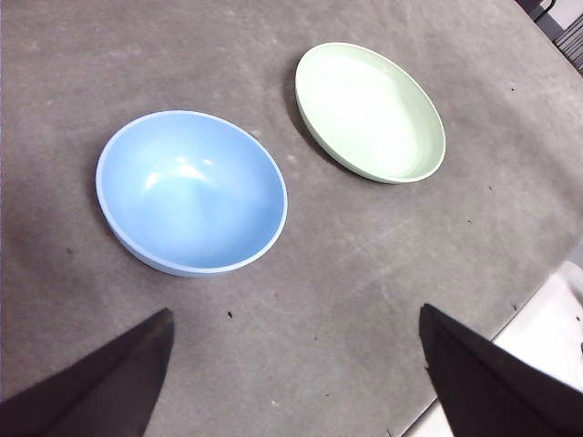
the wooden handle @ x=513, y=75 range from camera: not in frame
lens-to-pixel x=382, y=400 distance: 34.3 cm
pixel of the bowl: x=190, y=190
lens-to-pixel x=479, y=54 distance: 71.9 cm
